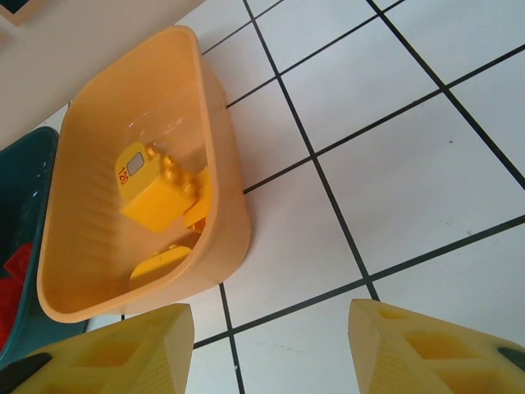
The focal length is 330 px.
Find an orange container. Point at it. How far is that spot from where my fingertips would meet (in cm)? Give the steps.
Where the fingertips would meet: at (269, 320), depth ≈ 9.3 cm
Orange container: at (159, 96), depth ≈ 34.6 cm
Forward = object depth - fingertip depth = 34.6 - 9.3 = 25.3 cm
Right of the fingertips ≈ -11.2 cm
Down from the fingertips ≈ -14.6 cm
Distance = √(forward² + right² + down²) = √(25.3² + (-11.2)² + (-14.6)²) = 31.3 cm
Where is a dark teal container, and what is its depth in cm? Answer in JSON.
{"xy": [28, 160], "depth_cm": 36.7}
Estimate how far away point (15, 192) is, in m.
0.392
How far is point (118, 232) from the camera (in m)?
0.307
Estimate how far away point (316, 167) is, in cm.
24.3
